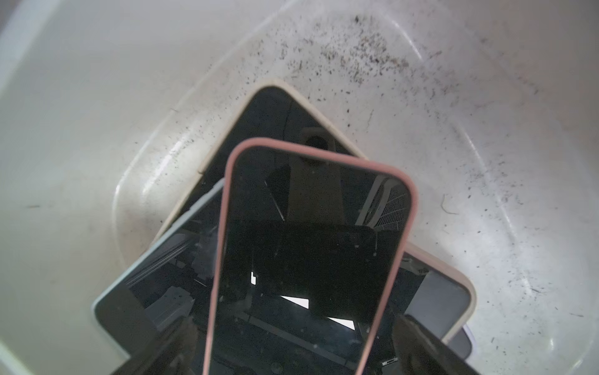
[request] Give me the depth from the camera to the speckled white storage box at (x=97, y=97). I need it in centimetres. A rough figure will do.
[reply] 15
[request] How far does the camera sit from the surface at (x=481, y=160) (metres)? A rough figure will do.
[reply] 0.14
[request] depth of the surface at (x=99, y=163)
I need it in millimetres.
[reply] 160
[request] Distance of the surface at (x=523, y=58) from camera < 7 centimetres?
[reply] no
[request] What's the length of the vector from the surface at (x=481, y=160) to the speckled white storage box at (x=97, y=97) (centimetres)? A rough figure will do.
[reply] 27
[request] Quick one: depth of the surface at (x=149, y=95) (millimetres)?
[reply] 147
